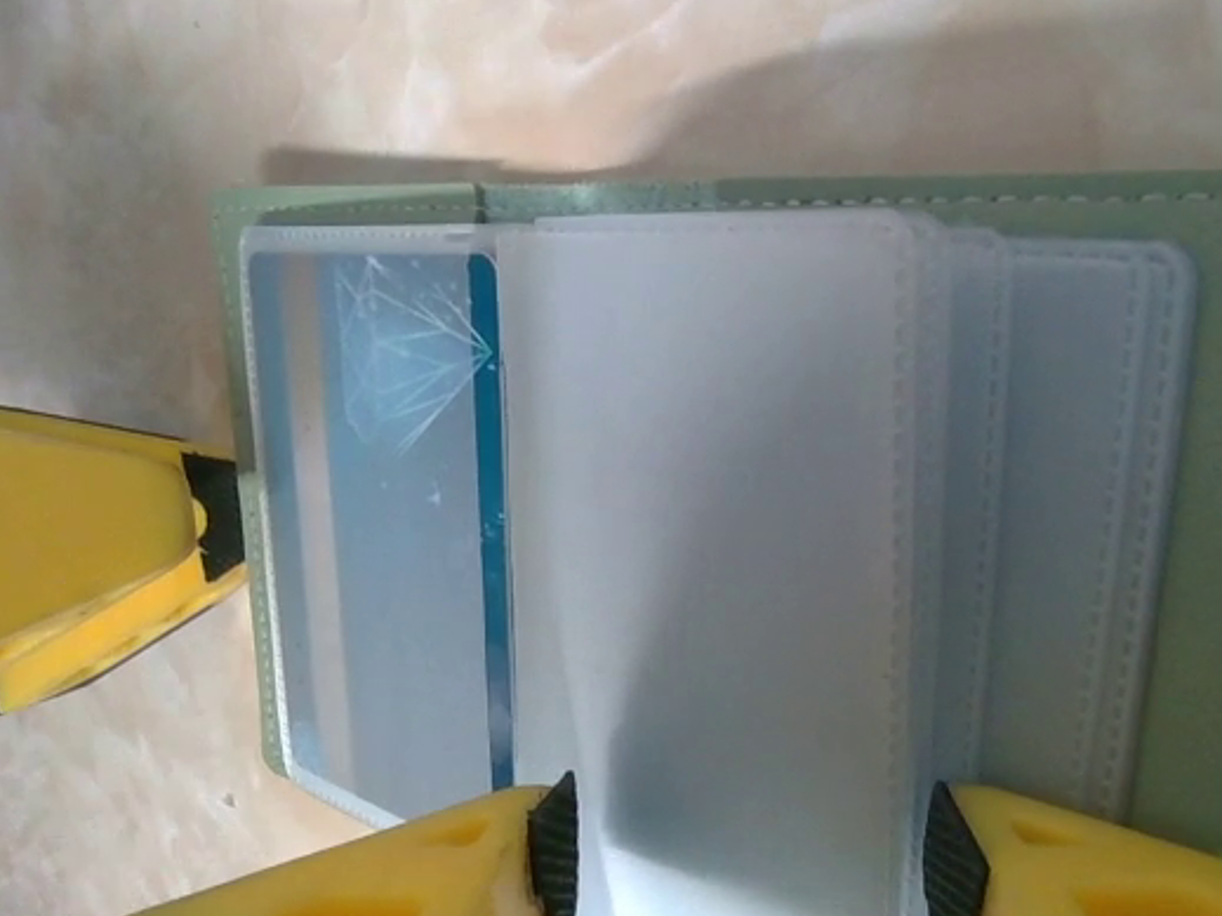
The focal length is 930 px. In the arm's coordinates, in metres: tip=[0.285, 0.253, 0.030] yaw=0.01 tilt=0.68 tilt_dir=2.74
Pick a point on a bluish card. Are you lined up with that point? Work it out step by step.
Bluish card: pixel (368, 589)
Spot straight below the gripper: (776, 811)
Gap right in the picture ≈ -0.075 m
Gap up in the picture ≈ 0.011 m
Picture right, in the arm's axes = (cos(yaw), sin(yaw)) = (cos(0.01), sin(0.01)) = (1.000, 0.010)
Picture up, in the arm's axes = (-sin(yaw), cos(yaw)) = (-0.010, 1.000)
Move = gap right * picture right + gap up * picture up = -0.075 * (1.000, 0.010) + 0.011 * (-0.010, 1.000) = (-0.075, 0.010) m
Target = tip + move = (0.285, 0.253) + (-0.075, 0.010) = (0.210, 0.263) m
Distance to move = sqrt((-0.075)^2 + 0.010^2) = 0.076 m
Lined up (within 0.02 m)? 0.076 >= 0.02, so no
